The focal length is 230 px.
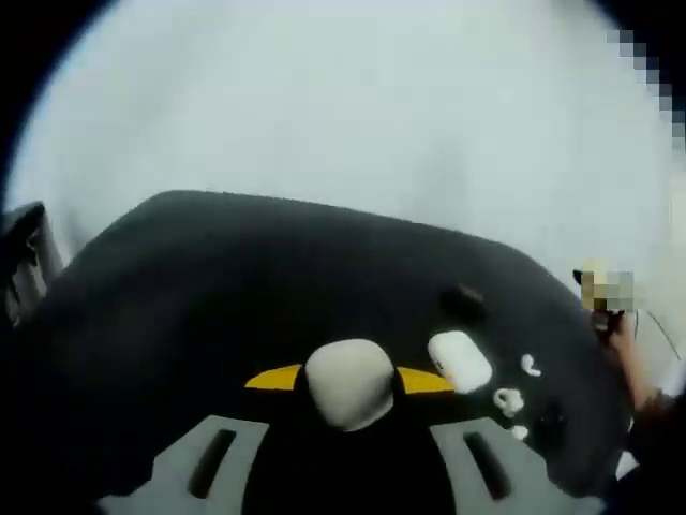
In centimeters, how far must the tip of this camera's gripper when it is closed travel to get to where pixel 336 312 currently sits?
7.0

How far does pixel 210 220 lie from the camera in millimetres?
283

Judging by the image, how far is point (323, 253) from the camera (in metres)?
0.28

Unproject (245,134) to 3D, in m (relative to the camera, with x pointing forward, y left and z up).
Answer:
(0.373, 0.213, 0.264)

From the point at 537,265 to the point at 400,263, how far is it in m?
0.69

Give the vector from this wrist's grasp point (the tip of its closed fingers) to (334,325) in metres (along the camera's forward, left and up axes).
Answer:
(0.055, 0.010, 0.001)

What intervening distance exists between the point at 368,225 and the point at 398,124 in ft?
0.81

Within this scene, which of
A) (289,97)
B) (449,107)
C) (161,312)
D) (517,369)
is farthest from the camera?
(449,107)

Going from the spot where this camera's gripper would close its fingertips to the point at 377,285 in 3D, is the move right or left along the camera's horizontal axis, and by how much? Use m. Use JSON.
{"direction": "right", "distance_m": 0.033}

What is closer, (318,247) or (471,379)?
(471,379)

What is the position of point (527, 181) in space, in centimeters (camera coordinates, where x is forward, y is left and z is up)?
(56.8, -61.9, 28.6)

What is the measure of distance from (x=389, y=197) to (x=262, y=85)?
0.39 m

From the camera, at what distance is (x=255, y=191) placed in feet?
1.46

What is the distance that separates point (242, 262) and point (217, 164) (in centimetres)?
32.0

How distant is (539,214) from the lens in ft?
2.15

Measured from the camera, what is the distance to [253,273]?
0.21 metres

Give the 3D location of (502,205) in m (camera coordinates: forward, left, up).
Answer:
(0.600, -0.496, 0.191)

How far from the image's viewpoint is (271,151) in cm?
40.8

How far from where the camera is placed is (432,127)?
1.443 ft

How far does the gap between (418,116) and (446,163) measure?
14.1cm

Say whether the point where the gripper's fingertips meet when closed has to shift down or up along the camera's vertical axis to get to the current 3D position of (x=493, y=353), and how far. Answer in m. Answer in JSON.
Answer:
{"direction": "down", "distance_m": 0.041}

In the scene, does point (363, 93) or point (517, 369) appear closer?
point (517, 369)

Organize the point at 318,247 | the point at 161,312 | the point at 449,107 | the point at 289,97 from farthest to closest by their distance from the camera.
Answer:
the point at 449,107
the point at 289,97
the point at 318,247
the point at 161,312

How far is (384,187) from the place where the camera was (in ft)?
1.65

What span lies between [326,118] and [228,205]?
0.26 meters

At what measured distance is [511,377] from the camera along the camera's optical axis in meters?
0.16

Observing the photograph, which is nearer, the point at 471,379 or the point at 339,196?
the point at 471,379
